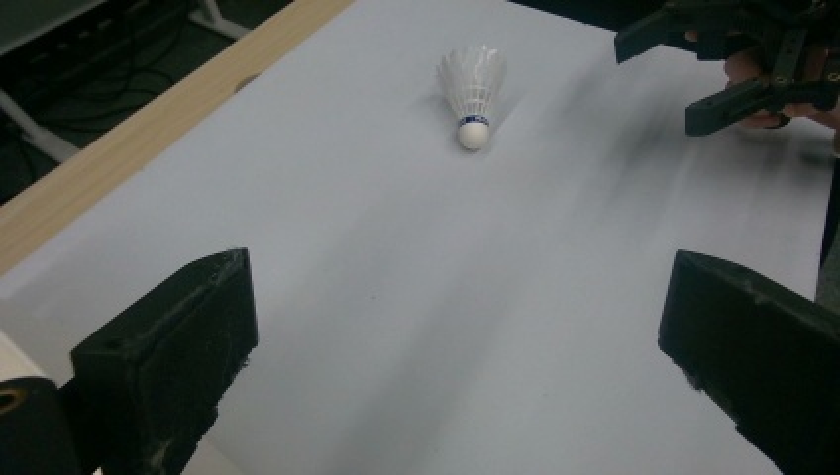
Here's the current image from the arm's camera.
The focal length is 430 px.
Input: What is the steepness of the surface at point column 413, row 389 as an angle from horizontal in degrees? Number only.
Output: 0
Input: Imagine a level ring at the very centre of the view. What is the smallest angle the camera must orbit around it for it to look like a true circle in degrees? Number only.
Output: 34
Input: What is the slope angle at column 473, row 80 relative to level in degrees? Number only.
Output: 34
